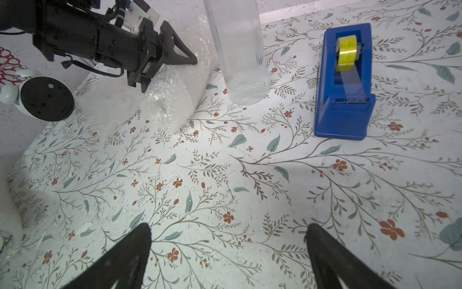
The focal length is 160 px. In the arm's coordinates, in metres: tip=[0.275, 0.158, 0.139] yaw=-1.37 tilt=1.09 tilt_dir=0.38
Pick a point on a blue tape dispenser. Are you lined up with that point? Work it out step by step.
Blue tape dispenser: at (345, 102)
Going straight down, the gripper lands at: (263, 247)
Gap right in the picture ≈ 0.118 m
Gap up in the picture ≈ 0.129 m
Picture right, in the arm's axes = (cos(yaw), sin(yaw)) = (cos(-1.37), sin(-1.37)) = (0.199, -0.980)
Picture up, in the arm's axes = (-sin(yaw), cos(yaw)) = (0.980, 0.199)
Move = gap right · picture right + gap up · picture up = 0.118 · (0.199, -0.980) + 0.129 · (0.980, 0.199) = (0.150, -0.090) m
Target = tip + move = (0.275, 0.158) + (0.150, -0.090) = (0.425, 0.068) m
Length of the move = √(0.150² + (-0.090)²) = 0.175 m
Lined up (within 0.02 m)? 0.175 ≥ 0.02, so no
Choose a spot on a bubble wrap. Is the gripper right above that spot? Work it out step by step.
Bubble wrap: at (177, 86)
Going straight down, the gripper lands at: (263, 247)
Gap right in the picture ≈ -0.114 m
Gap up in the picture ≈ 0.222 m
Picture right, in the arm's axes = (cos(yaw), sin(yaw)) = (cos(-1.37), sin(-1.37)) = (0.199, -0.980)
Picture up, in the arm's axes = (-sin(yaw), cos(yaw)) = (0.980, 0.199)
Move = gap right · picture right + gap up · picture up = -0.114 · (0.199, -0.980) + 0.222 · (0.980, 0.199) = (0.195, 0.156) m
Target = tip + move = (0.275, 0.158) + (0.195, 0.156) = (0.470, 0.314) m
Length of the move = √(0.195² + 0.156²) = 0.250 m
Lined up (within 0.02 m)? 0.250 ≥ 0.02, so no
